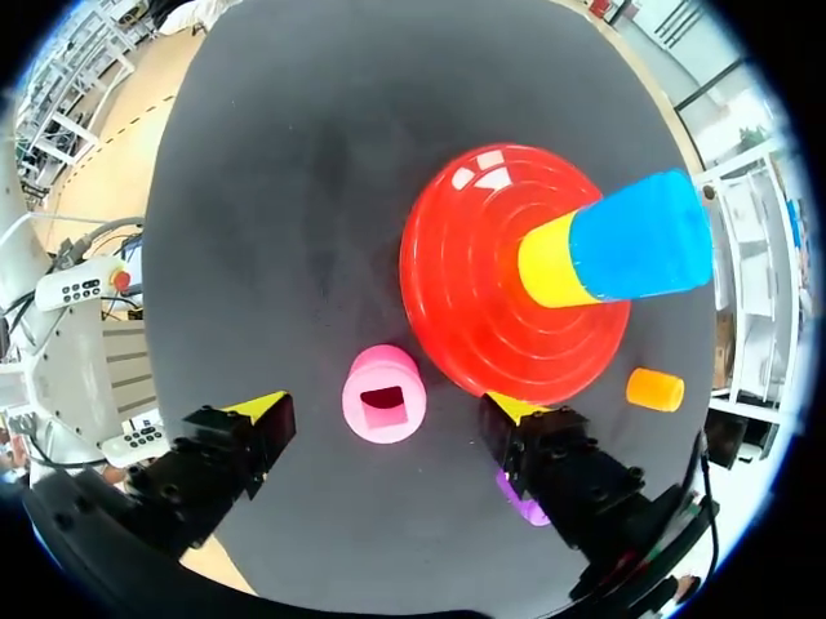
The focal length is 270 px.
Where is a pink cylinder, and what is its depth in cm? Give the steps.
Location: (382, 396)
Edges: (342, 393), (425, 393)
Size in the image = 425 - 342 = 83 px
True size ≈ 3.3 cm
Distance = focal length * true size / size in the image = 270 * 3.3 / 83 = 10.7 cm
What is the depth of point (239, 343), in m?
0.15
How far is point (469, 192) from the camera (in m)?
0.14
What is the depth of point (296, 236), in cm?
15.6
